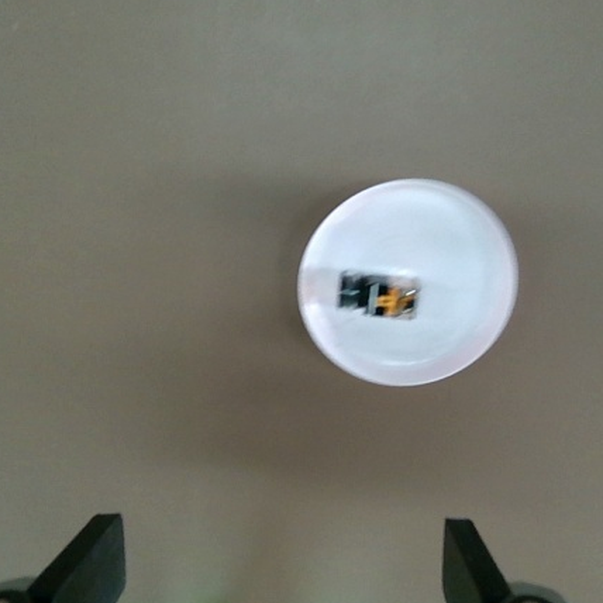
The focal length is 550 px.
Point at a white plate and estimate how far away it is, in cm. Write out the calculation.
Pixel: (423, 231)
Endpoints: (299, 282), (516, 282)
Size in pixels = 516 - 299 = 217 px
Actual size ≈ 18.6 cm
Depth = focal length * actual size / size in pixels = 550 * 18.6 / 217 = 47.1 cm
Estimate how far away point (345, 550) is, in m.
0.595
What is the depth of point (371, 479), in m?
0.561
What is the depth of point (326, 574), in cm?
60.9
